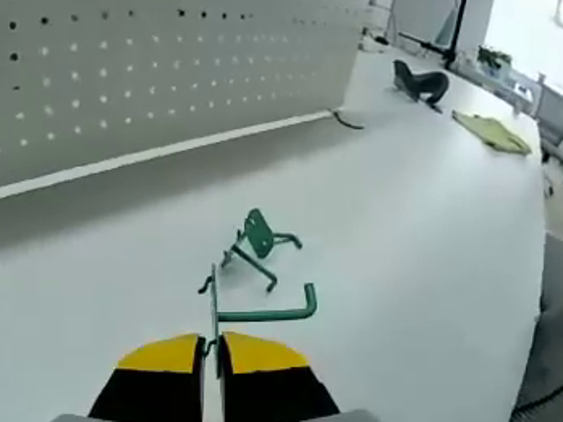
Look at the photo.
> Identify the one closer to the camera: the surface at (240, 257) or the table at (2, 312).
the table at (2, 312)
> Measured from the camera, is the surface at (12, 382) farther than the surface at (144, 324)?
no
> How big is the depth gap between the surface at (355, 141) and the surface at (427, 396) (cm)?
~30.0 cm
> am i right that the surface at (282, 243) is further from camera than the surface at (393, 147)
no
